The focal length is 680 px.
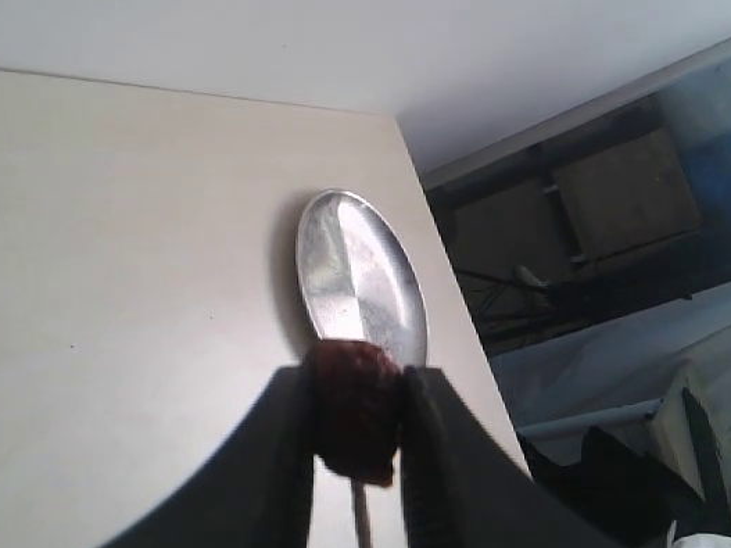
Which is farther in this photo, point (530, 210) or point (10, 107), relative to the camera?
point (530, 210)

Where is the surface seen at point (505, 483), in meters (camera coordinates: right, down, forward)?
(0.016, 0.024, 0.082)

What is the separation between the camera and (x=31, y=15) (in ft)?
1.16

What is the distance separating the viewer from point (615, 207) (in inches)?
132.36

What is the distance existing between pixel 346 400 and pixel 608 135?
7.520ft

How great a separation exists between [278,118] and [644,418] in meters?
1.50

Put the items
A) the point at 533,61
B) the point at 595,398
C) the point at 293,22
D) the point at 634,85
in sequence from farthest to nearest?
the point at 595,398 → the point at 634,85 → the point at 533,61 → the point at 293,22

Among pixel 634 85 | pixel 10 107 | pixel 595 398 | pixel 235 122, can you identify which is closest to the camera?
pixel 10 107

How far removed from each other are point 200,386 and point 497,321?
7.527 feet

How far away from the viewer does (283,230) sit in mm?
575

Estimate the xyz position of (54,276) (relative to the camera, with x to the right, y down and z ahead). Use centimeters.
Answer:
(-17.2, 0.1, 37.9)

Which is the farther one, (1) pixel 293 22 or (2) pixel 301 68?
(2) pixel 301 68

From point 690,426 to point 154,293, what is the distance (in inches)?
65.43

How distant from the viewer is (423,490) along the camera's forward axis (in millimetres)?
97

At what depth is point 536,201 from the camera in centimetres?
346.7

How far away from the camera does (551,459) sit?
2.04 meters

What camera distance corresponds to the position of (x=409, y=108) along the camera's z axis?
85.6cm

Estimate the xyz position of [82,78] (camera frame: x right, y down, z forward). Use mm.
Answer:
(-188, -130, 448)

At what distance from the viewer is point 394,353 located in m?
0.65

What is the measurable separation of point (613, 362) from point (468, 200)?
29.24 inches

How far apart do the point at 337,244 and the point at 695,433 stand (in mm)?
1463

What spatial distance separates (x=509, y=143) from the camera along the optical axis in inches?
54.73

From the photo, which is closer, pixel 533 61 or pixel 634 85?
pixel 533 61
